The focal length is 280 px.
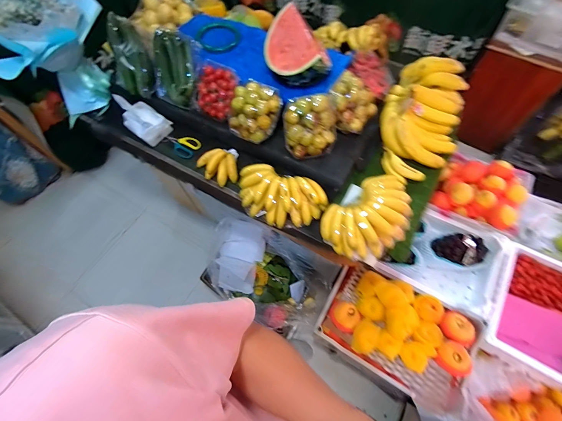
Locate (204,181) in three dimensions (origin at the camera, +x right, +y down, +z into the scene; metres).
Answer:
(-0.241, -0.091, 0.867)

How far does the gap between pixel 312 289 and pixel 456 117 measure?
892 mm

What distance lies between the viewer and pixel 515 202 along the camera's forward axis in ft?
3.82

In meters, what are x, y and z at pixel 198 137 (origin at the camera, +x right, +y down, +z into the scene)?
(-0.283, -0.251, 0.951)

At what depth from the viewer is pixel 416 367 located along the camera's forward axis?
94.1cm

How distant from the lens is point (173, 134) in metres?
0.97

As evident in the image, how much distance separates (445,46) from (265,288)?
1.78 m

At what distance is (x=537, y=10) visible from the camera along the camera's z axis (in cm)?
133.6

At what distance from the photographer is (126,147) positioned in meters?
1.02

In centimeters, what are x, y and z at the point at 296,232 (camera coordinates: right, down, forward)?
(4.4, 6.2, 76.6)

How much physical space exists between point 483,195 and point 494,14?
3.676 ft

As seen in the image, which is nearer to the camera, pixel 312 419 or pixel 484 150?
pixel 312 419

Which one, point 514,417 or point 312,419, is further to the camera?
point 514,417

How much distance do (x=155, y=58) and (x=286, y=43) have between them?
40.1cm

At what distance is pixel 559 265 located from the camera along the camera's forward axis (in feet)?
3.48

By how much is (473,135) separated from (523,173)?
745 millimetres

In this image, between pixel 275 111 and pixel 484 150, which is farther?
pixel 484 150

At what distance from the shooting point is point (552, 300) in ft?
3.36

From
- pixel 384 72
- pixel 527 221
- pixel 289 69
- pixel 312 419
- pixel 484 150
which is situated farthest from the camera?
pixel 484 150

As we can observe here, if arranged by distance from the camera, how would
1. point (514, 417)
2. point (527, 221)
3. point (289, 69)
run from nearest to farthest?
1. point (289, 69)
2. point (514, 417)
3. point (527, 221)

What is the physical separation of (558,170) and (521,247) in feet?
3.35

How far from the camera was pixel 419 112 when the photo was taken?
817mm

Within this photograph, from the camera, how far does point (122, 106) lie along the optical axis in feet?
3.00
